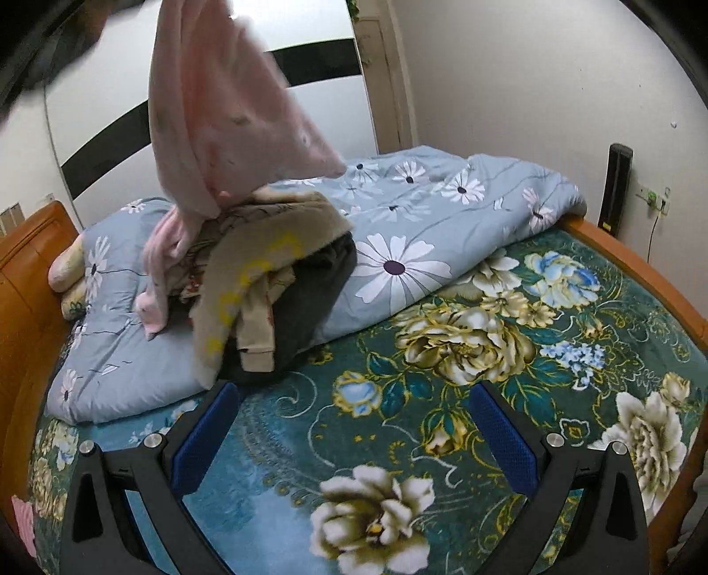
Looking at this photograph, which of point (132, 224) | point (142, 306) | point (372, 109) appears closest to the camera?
point (142, 306)

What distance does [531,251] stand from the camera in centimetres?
54.7

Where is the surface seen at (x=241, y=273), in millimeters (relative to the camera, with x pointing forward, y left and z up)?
(370, 160, 46)

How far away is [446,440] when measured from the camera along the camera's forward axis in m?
0.314

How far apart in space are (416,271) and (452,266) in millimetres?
78

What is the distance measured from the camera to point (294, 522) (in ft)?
0.865

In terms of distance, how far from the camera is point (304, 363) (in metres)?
0.458

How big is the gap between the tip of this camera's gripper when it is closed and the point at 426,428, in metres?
0.262

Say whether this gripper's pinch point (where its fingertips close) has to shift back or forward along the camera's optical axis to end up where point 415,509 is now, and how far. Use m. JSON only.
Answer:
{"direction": "forward", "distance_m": 0.127}

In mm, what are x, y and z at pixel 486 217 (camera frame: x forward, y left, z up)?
(551, -306, 200)

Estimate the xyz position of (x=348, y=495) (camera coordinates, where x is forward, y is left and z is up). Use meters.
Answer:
(0.285, 0.005, -0.242)

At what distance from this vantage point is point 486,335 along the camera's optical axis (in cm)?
42.2

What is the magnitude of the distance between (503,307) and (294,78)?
4.781 feet

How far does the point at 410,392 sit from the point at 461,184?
61.8cm

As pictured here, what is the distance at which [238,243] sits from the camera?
38.6 centimetres

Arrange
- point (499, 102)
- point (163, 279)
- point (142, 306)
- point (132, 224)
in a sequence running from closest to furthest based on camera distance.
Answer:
point (163, 279), point (142, 306), point (132, 224), point (499, 102)

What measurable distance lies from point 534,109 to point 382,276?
174.7cm

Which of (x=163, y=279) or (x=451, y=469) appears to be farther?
(x=163, y=279)

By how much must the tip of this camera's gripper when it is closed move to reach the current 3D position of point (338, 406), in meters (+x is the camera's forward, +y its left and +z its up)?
(0.259, 0.023, -0.115)

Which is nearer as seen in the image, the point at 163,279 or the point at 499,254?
the point at 163,279

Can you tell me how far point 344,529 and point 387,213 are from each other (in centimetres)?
66.4

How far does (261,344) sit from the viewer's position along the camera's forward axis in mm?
383

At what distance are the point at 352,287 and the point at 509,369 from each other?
0.306 m

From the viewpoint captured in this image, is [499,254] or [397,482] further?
[499,254]

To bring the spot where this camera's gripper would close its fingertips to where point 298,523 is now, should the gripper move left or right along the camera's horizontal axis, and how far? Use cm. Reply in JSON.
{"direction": "left", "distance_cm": 7.1}

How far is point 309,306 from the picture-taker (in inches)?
17.25

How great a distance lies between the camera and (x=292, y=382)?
1.419 ft
